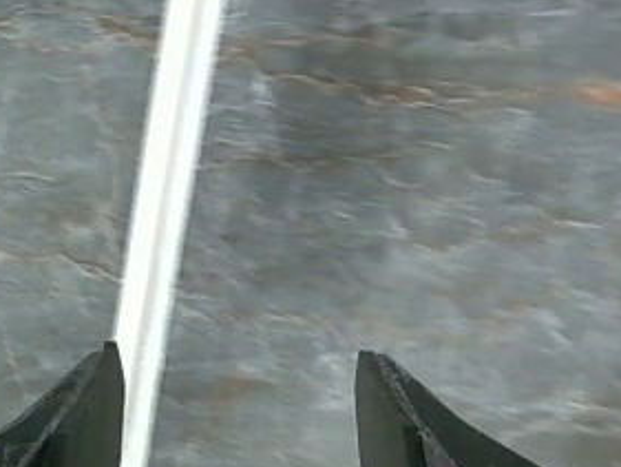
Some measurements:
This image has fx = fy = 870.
[request] Depth reading at the surface at column 109, row 23, in m?
[reply] 0.184 m
[request] How far is the surface at column 109, row 23 away from the surface at column 606, row 359, in m?
[reply] 0.154 m
[request] Looking at this photo, would you say the surface at column 591, row 465 is nearer to the camera than the surface at column 414, row 191?
[reply] nope
[request] Depth reading at the surface at column 458, row 149, in m?
[reply] 0.208 m
[request] What's the depth of the surface at column 135, row 224 in this frame, in m?
[reply] 0.200 m
[request] Could you tell me how far apart the surface at column 414, row 191 and the surface at column 551, row 14 really are, in m?
[reply] 0.050 m
[request] Pick the farther one: the surface at column 606, row 359 or the surface at column 551, row 14.
[reply] the surface at column 606, row 359
